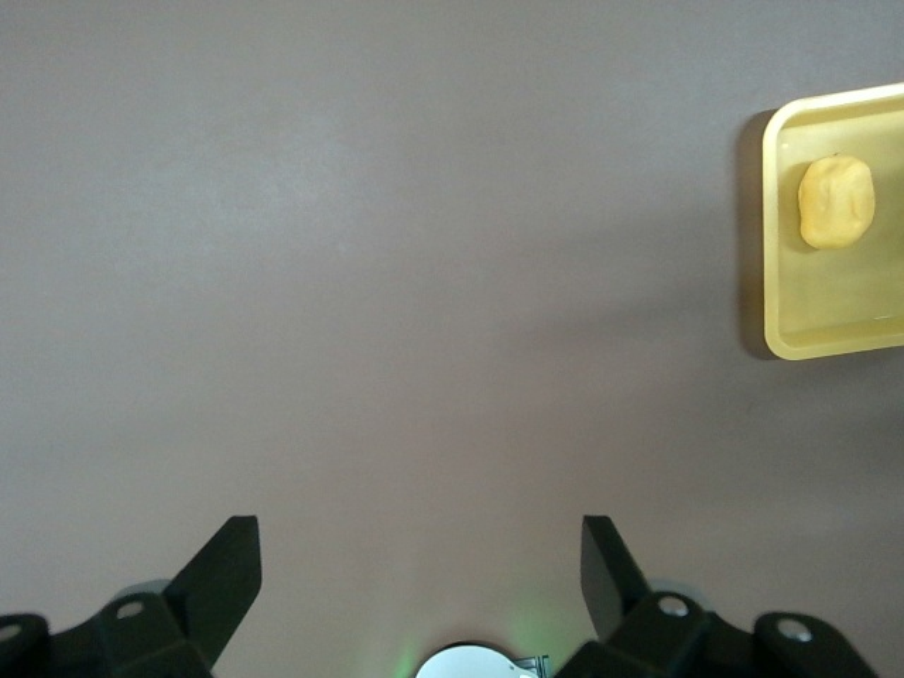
Which side edge, right or left, could the potato reach with the shorter sideways trip? right
To put the potato at the image centre by turning the camera, should the camera turn left or right? right
A person stands in front of the camera, facing it. Which of their hands, left or right, is farther from the tray at [790, 334]? right
